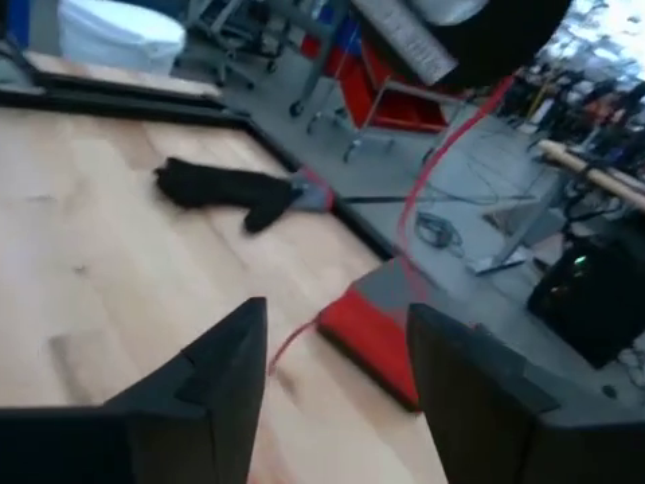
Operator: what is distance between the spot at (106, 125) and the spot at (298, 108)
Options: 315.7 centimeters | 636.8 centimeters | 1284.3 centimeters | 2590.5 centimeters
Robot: 315.7 centimeters
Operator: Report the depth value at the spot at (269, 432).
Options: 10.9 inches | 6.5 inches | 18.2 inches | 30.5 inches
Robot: 10.9 inches
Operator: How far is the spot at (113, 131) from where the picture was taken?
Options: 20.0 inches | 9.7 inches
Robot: 20.0 inches
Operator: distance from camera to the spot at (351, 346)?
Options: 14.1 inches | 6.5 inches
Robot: 14.1 inches
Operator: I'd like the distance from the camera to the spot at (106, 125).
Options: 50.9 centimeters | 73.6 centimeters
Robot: 50.9 centimeters
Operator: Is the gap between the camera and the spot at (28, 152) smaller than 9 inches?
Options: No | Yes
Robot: No
